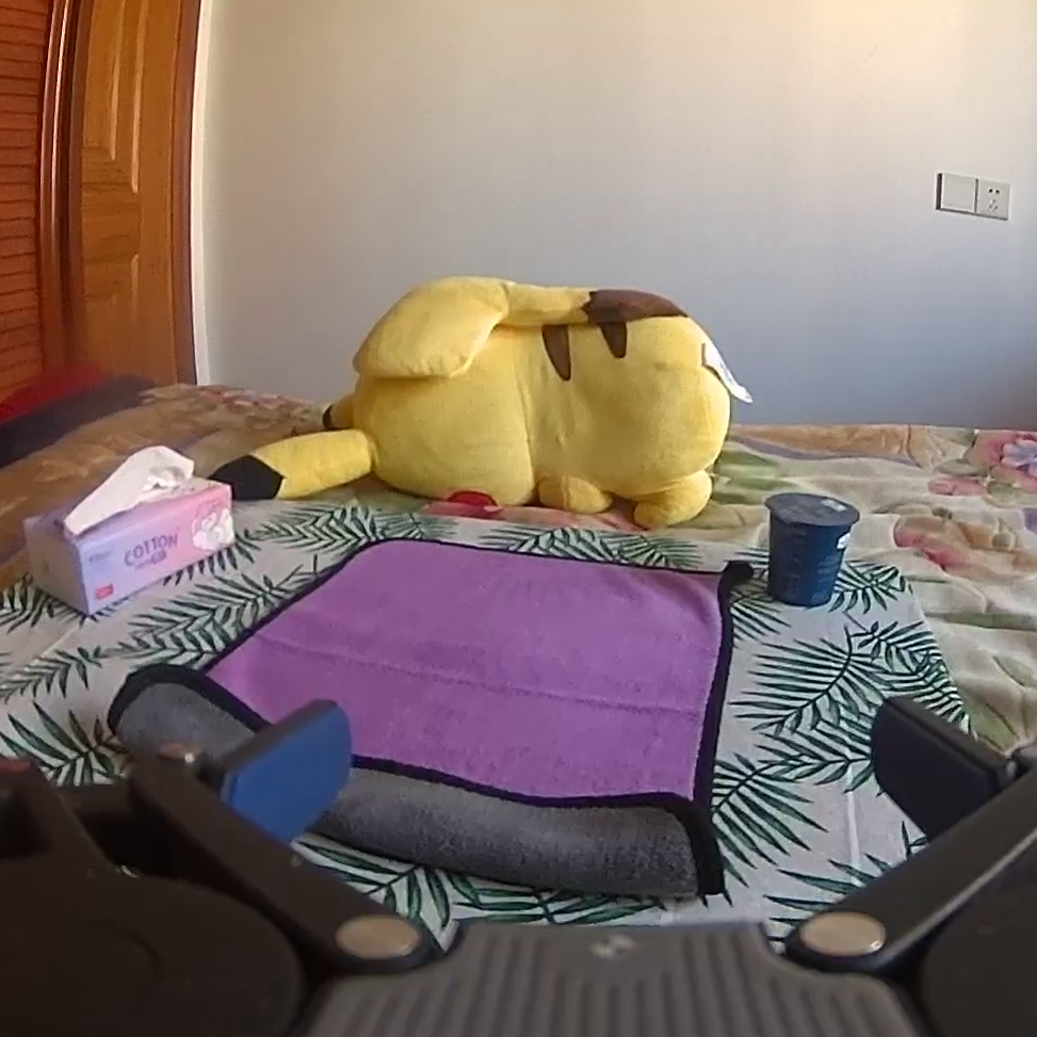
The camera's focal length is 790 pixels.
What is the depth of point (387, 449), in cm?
74.4
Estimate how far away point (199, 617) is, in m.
0.47
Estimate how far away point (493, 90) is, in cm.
160.5
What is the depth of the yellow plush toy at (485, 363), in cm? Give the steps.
Real size ≈ 21.5 cm
Opposite edges: (477, 491), (492, 278)
Apparent size = √((492 − 477)² + (491 − 278)²) = 214 px
Depth = focal length × real size ÷ apparent size = 790 × 21.5 ÷ 214 = 79.4 cm
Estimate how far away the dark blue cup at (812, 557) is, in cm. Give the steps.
Real size ≈ 7.9 cm
Opposite edges: (812, 495), (812, 605)
Apparent size = 605 − 495 = 110 px
Depth = focal length × real size ÷ apparent size = 790 × 7.9 ÷ 110 = 56.7 cm
